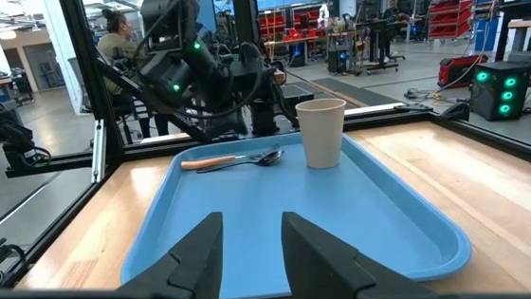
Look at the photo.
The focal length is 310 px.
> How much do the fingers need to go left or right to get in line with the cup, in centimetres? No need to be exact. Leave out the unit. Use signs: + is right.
14
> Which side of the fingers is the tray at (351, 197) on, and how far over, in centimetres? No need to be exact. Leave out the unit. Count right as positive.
16
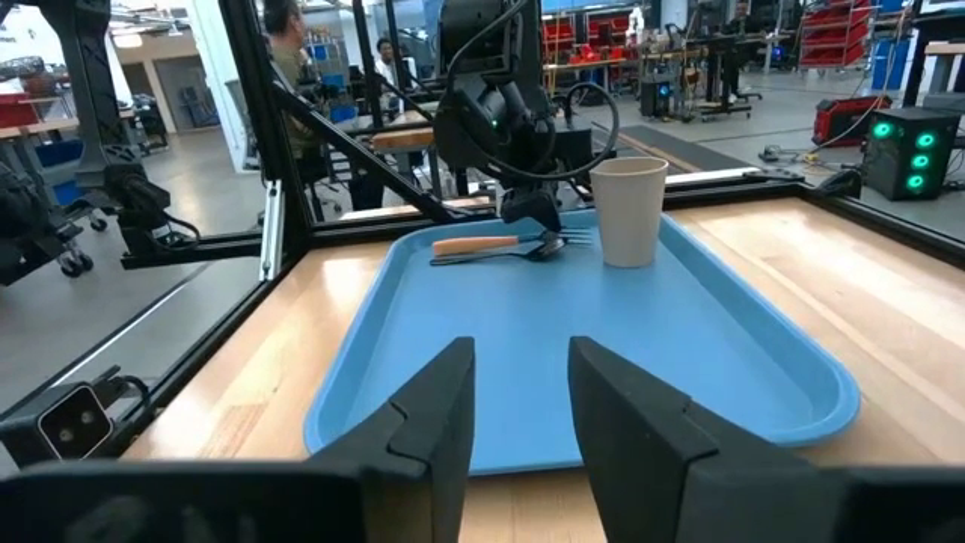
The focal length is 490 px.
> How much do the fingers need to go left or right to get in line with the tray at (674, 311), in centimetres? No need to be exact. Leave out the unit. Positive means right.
16
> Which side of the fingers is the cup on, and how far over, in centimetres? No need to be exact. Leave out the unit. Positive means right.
13
